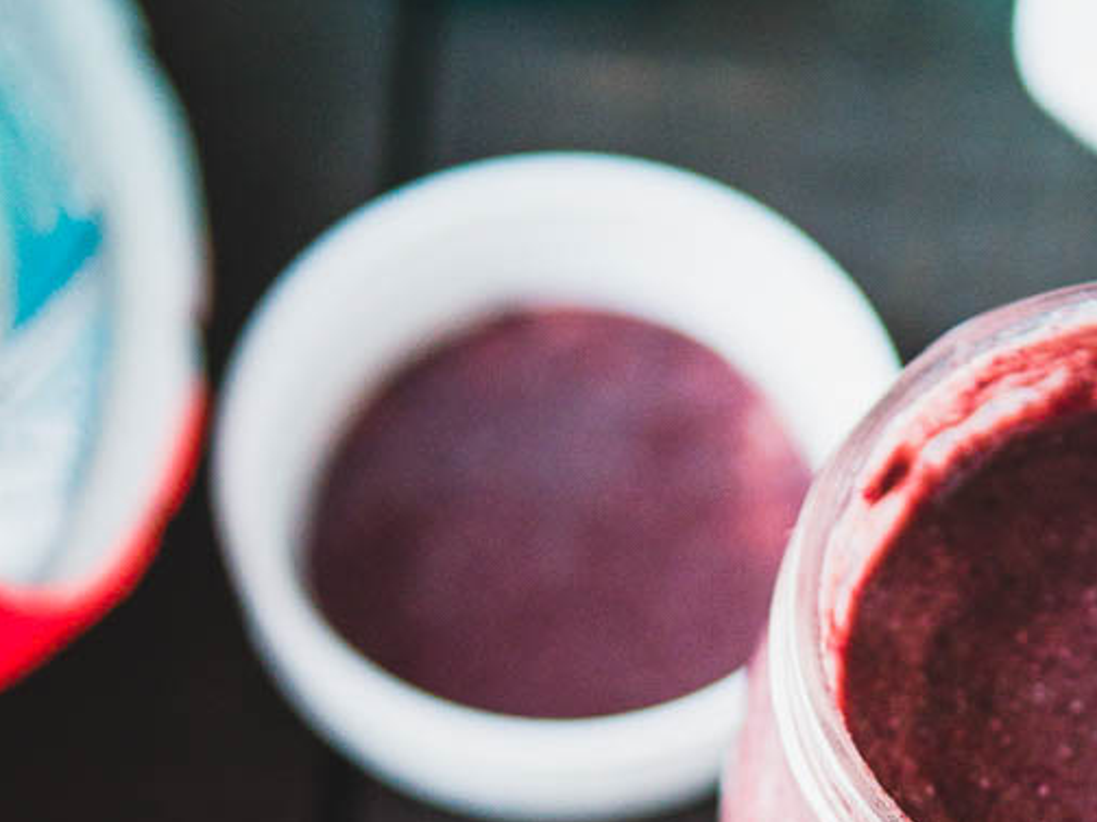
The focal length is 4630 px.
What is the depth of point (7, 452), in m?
0.459
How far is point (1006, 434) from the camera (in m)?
0.407
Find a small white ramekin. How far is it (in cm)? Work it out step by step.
Location: (437, 295)
Edges: (341, 748), (664, 168)
Apparent size = sqrt((664 - 341)^2 + (748 - 168)^2) = 664 px
Actual size: about 6.9 cm
Distance = focal length * actual size / apparent size = 4630 * 6.9 / 664 = 48.1 cm
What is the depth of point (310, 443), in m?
0.484
